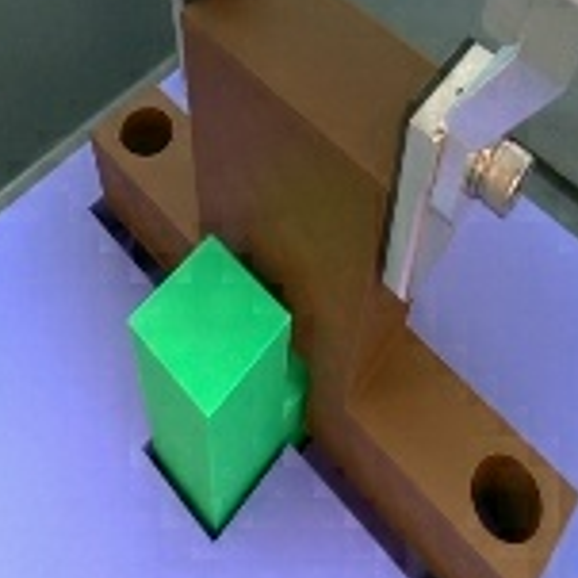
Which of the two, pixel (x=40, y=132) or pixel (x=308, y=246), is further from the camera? Pixel (x=40, y=132).
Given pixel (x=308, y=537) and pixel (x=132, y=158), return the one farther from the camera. Pixel (x=132, y=158).
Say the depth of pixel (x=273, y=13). 5 inches.
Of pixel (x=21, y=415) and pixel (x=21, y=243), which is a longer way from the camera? Pixel (x=21, y=243).
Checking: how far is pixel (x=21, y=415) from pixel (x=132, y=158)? 3 inches.
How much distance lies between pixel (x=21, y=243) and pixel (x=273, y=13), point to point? 5 inches.
